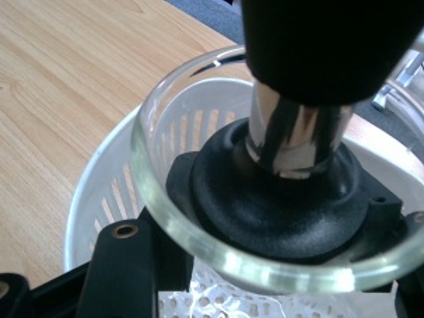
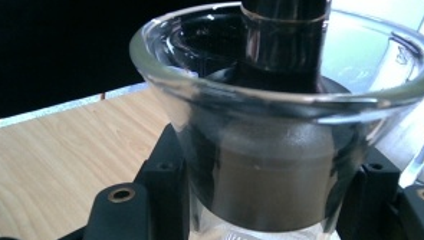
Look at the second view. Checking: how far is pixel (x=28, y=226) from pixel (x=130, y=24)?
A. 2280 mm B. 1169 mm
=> B
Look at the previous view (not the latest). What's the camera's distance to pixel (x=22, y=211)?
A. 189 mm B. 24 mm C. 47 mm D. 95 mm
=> A
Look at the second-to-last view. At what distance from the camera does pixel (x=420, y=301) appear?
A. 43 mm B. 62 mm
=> B
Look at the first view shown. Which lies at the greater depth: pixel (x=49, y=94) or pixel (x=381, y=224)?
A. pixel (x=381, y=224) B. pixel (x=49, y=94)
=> B
